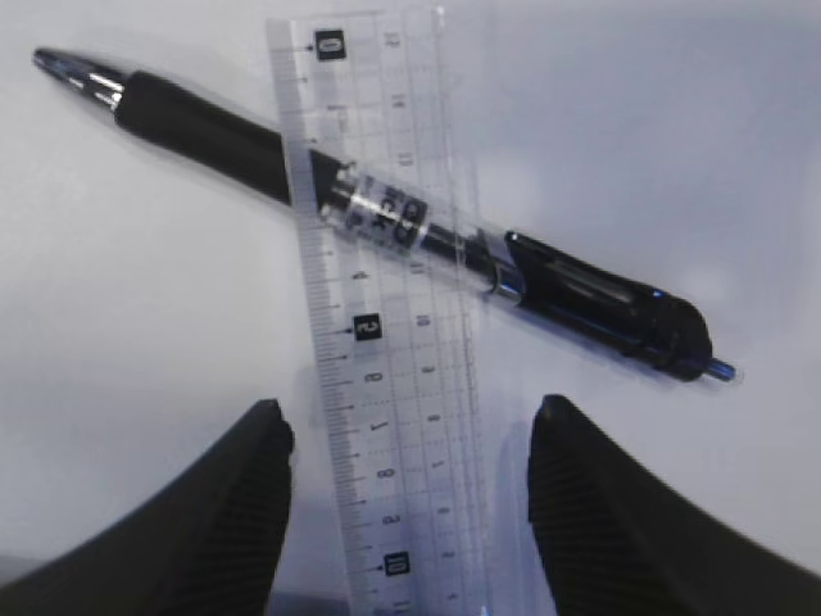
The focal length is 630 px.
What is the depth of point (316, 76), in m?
0.113
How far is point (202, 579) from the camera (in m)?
0.071
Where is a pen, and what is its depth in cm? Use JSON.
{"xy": [634, 317], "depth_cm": 13.1}
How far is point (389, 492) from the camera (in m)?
0.128
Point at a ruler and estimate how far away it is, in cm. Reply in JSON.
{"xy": [357, 76], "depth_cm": 11.5}
